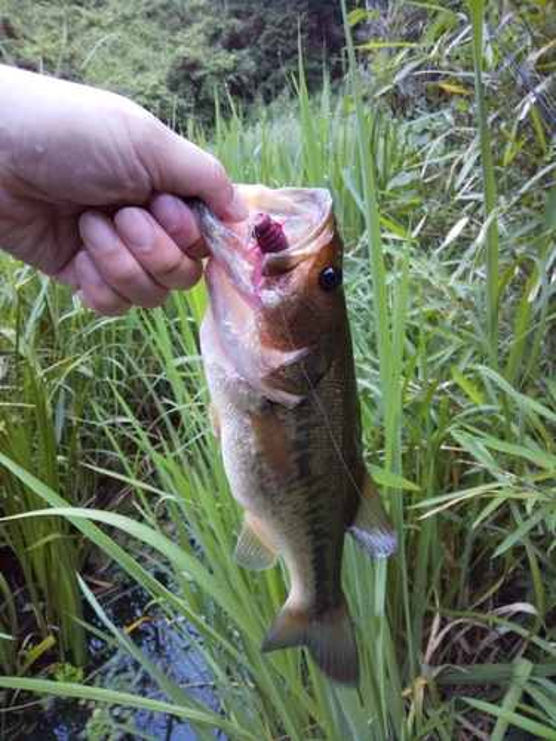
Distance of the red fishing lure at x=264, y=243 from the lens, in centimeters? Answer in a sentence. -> The red fishing lure at x=264, y=243 has a depth from the camera of 47.5cm.
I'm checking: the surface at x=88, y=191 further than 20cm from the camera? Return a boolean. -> true
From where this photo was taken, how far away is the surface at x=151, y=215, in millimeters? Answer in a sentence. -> The surface at x=151, y=215 is at a depth of 542mm.
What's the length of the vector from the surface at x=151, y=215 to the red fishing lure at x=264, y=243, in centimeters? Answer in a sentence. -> distance from the surface at x=151, y=215 to the red fishing lure at x=264, y=243 is roughly 10.1cm
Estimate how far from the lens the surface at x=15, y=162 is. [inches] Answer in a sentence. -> From the lens, the surface at x=15, y=162 is about 21.0in away.
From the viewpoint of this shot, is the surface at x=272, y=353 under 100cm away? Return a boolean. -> true
